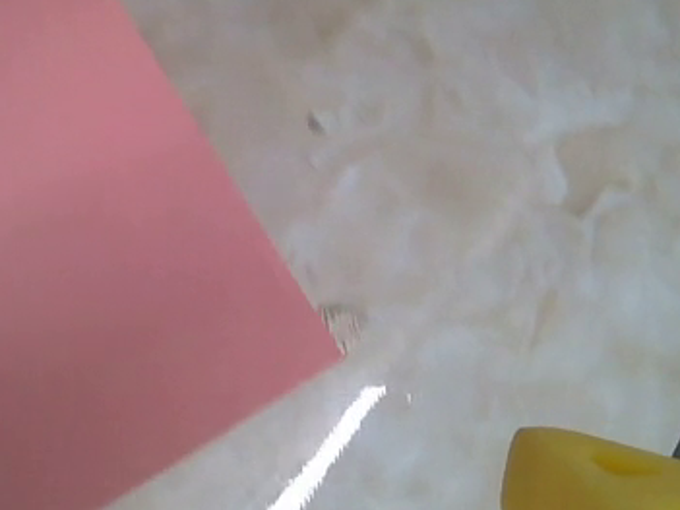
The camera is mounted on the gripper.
Where along the depth axis is pixel (657, 130), counting from the camera?
[1] 11 inches
[2] 6 inches

[1]

camera to pixel (425, 150) distance pls
[1] 80 inches
[2] 9 inches
[3] 39 inches
[4] 19 inches

[2]

Can you tell how far pixel (479, 8) is from the camera?
[1] 6 inches
[2] 10 inches
[3] 3 inches

[2]

Could you check if pixel (659, 192) is closer to the camera than 5 inches?
[1] Yes
[2] No

[2]

the depth at pixel (330, 123)?
[1] 9 inches
[2] 19 inches

[1]

So how far away from us is pixel (562, 22) in this picture?
[1] 11 inches
[2] 23 inches
[3] 2 inches
[4] 5 inches

[1]

i need the depth for pixel (386, 26)
[1] 9 inches
[2] 29 inches
[3] 5 inches
[4] 17 inches

[1]

Give the 3D distance separating pixel (657, 130) and pixel (386, 26).
[1] 20 inches
[2] 12 inches
[3] 4 inches
[4] 7 inches

[3]

